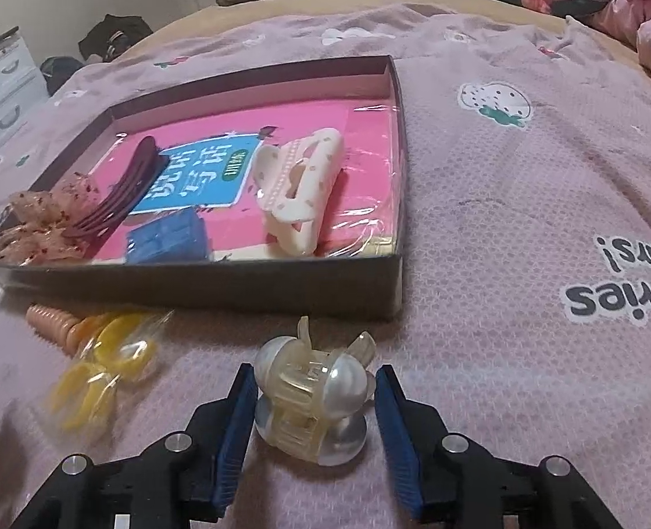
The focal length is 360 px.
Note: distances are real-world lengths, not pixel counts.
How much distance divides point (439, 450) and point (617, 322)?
4.50 inches

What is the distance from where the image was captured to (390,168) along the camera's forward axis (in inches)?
8.35

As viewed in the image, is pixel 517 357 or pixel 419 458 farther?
pixel 517 357

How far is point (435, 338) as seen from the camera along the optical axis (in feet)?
0.443

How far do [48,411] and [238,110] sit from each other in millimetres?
290

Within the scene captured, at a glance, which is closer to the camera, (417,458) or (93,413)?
(417,458)

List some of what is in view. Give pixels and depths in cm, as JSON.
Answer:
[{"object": "pink blanket", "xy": [523, 265], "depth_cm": 14.7}]

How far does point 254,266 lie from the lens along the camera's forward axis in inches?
5.07

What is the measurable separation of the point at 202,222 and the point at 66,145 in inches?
13.70

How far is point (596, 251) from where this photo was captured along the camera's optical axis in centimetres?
14.5

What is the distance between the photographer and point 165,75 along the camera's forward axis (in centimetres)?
40.7

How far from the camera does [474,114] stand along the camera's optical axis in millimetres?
225

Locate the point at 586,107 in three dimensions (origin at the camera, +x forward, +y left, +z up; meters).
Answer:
(0.224, -0.224, 0.139)

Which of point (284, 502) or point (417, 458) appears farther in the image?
point (284, 502)

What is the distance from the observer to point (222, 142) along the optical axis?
26.2cm

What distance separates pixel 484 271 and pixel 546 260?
0.111ft

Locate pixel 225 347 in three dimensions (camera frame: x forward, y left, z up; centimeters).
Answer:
(15.0, 4.4, -3.6)

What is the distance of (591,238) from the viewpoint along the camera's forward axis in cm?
15.0
